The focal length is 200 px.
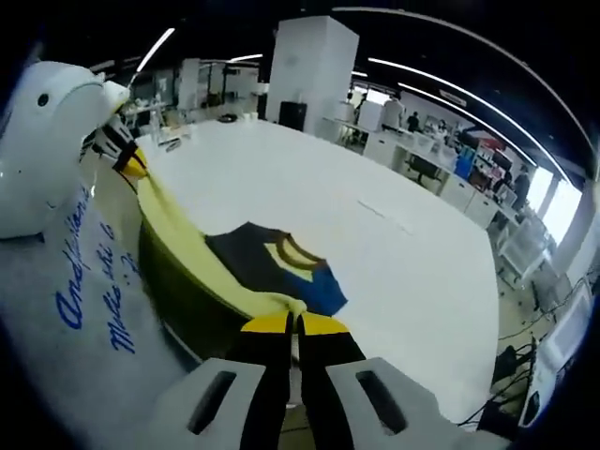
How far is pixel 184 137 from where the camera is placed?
1142 mm

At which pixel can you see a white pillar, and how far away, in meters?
(314,61), 2.209 meters

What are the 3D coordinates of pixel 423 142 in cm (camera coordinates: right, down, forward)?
(154.9, -101.8, 190.6)

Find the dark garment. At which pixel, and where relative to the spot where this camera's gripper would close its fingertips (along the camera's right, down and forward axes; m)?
[262, 262], offset (-0.088, 0.031, 0.321)

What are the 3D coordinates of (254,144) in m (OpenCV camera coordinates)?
(-0.246, -0.476, 1.089)

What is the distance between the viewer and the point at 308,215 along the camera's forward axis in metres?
0.63

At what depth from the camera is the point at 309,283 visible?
0.42m

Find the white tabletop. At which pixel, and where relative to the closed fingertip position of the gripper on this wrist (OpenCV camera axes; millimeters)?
(404, 254), offset (326, 35, 422)

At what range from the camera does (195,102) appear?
15.043 ft

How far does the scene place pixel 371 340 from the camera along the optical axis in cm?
33.2

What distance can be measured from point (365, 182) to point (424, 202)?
34.6cm

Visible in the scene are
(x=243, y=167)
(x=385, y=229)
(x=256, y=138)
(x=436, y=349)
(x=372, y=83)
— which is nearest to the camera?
(x=436, y=349)

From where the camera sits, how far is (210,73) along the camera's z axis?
427.8 centimetres

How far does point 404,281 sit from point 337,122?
2.62 m

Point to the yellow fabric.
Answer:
(183, 229)

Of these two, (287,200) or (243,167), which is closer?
(287,200)

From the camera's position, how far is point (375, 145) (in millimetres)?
2286

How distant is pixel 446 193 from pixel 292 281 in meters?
2.38

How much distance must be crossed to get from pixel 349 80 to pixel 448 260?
352.1 centimetres

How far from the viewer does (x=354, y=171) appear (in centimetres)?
99.9

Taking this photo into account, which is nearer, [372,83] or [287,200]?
[287,200]
